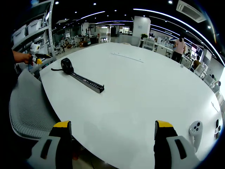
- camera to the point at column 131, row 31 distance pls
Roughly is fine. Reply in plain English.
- From the lens, the point at column 131, row 31 is about 4.4m away.
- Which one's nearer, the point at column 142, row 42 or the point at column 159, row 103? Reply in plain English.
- Between the point at column 142, row 42 and the point at column 159, row 103, the lens is nearest to the point at column 159, row 103.
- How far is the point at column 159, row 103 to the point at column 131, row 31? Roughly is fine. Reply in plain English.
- Between the point at column 159, row 103 and the point at column 131, row 31, the distance is 6.2m.
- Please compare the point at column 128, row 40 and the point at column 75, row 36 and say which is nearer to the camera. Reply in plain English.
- Depth-wise, of the point at column 128, row 40 and the point at column 75, row 36, the nearer is the point at column 128, row 40.
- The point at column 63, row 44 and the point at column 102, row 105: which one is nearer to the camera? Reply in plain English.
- The point at column 63, row 44 and the point at column 102, row 105 differ in depth, and the closer of them is the point at column 102, row 105.
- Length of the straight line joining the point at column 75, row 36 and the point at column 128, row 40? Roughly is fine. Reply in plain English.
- Going straight from the point at column 75, row 36 to the point at column 128, row 40 covers 4.8m.
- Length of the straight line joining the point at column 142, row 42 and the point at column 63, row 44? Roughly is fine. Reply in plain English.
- The point at column 142, row 42 and the point at column 63, row 44 sit about 4.8m from each other.
